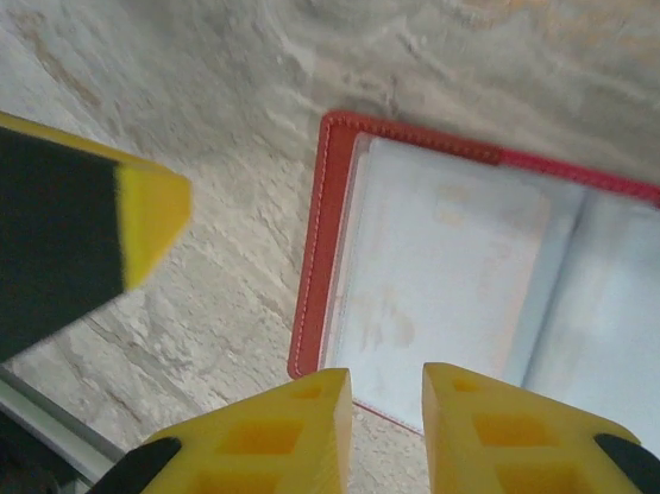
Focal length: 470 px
Guess how far the pale rounded rectangle at x=446, y=265 is from the lens. Give it in meters. Round it.
Answer:
0.14
Would the gripper have to move left or right to meet the pale rounded rectangle at x=446, y=265?
Answer:
right
